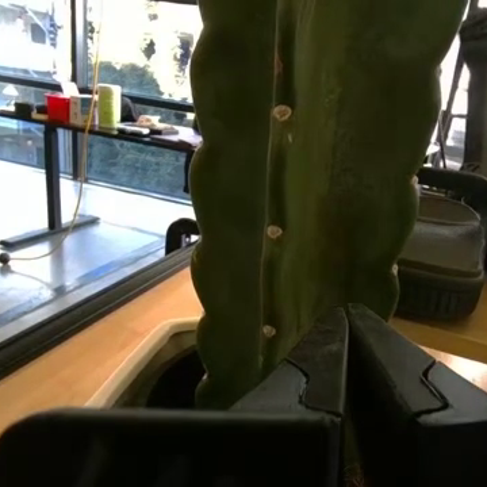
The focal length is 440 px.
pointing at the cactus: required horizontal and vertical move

The alignment correction needed for the cactus in the gripper frame is 0.8 centimetres to the left and 3.2 centimetres up.

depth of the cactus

The distance from the camera to the cactus is 10.5 centimetres.

